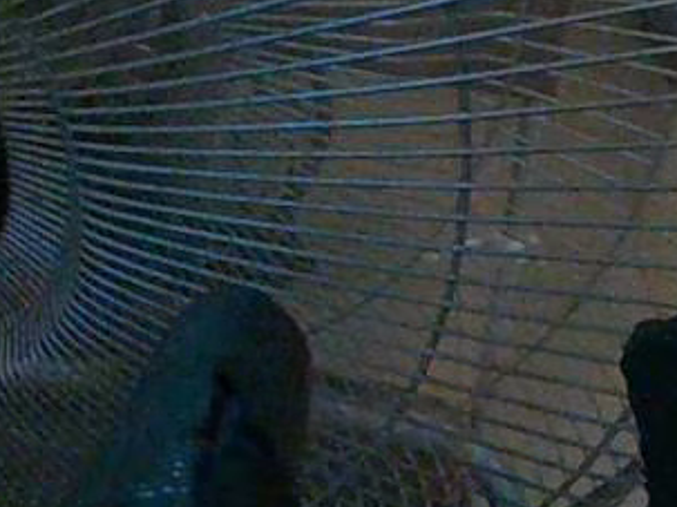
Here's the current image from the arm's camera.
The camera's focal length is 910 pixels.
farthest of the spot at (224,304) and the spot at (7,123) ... The spot at (7,123).
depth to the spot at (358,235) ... 8.2 inches.
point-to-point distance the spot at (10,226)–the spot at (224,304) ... 5.8 inches.
